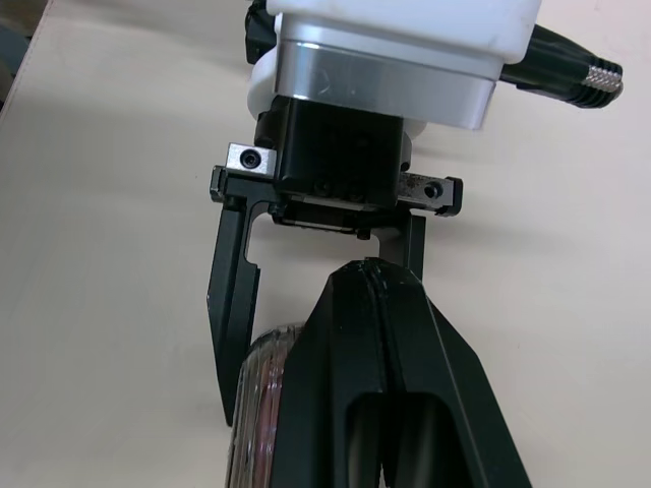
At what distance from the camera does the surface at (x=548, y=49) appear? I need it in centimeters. approximately 8.4 cm
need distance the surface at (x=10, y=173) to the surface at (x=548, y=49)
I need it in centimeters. approximately 24.1 cm
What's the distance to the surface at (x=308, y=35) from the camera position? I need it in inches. approximately 2.8 in
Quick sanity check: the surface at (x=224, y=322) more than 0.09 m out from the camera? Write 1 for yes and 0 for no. 1
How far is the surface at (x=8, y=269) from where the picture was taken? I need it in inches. approximately 7.4 in
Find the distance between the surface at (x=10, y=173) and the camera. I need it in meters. approximately 0.200 m
